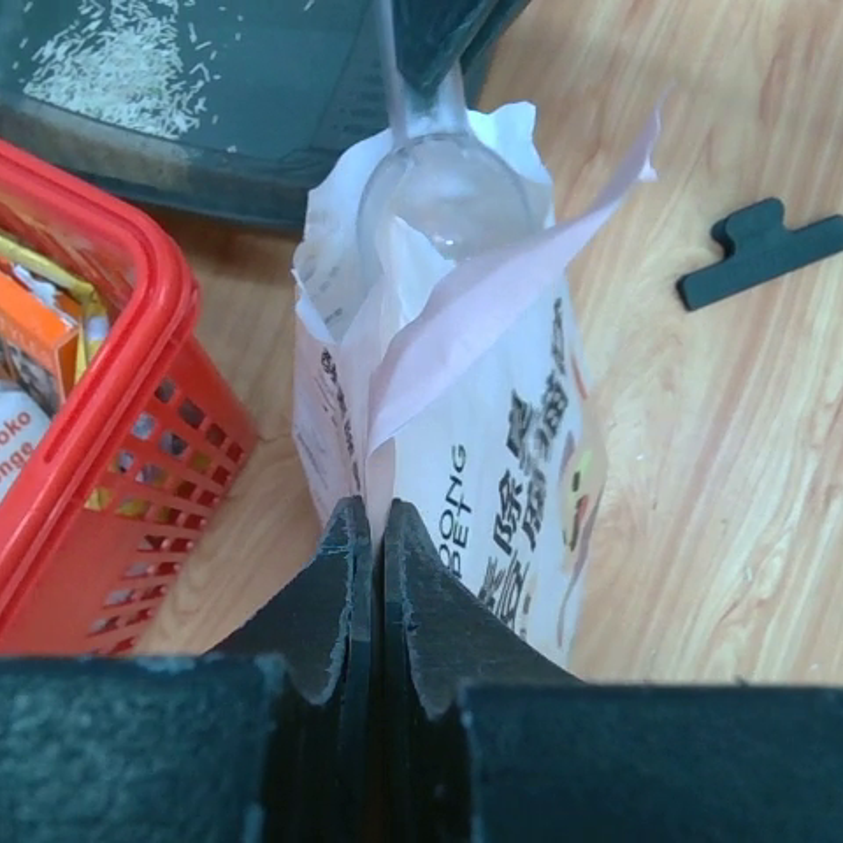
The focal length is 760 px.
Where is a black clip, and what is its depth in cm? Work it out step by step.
Position in the image: (768, 250)
Opposite edges: (743, 210), (771, 278)
Span in the image = sqrt((771 - 743)^2 + (278 - 210)^2) = 74 px
Physical span ≈ 4.2 cm
Distance = focal length * physical span / span in the image = 760 * 4.2 / 74 = 43.1 cm
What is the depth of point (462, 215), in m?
0.218
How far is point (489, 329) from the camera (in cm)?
18.2
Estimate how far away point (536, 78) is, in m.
0.476
